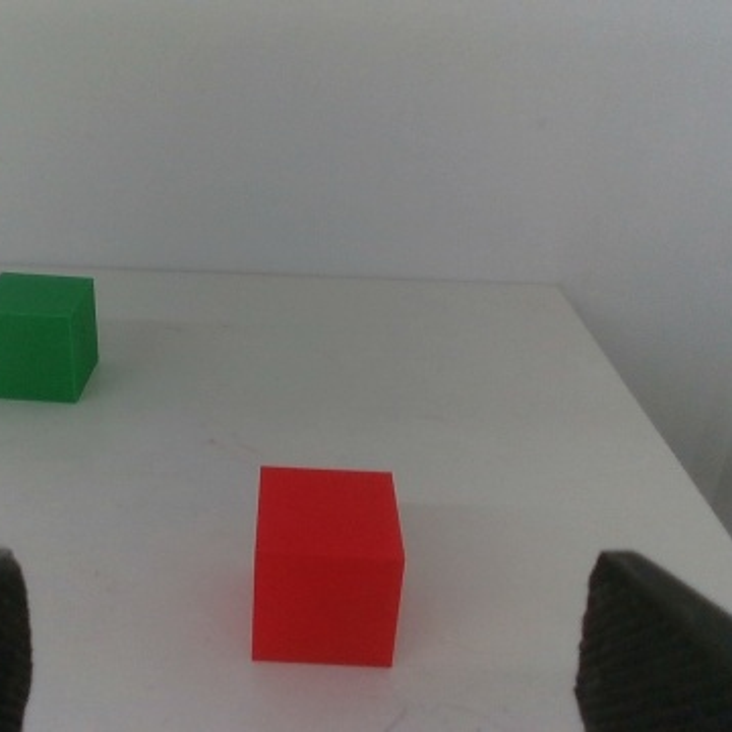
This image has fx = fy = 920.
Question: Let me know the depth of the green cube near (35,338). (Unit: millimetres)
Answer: Approx. 468 millimeters

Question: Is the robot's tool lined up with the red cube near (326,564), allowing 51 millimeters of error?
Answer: Nope

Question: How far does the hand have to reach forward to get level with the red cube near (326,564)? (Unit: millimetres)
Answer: Approx. 165 millimeters

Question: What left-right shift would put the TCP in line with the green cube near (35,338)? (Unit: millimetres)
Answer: 124 millimeters left

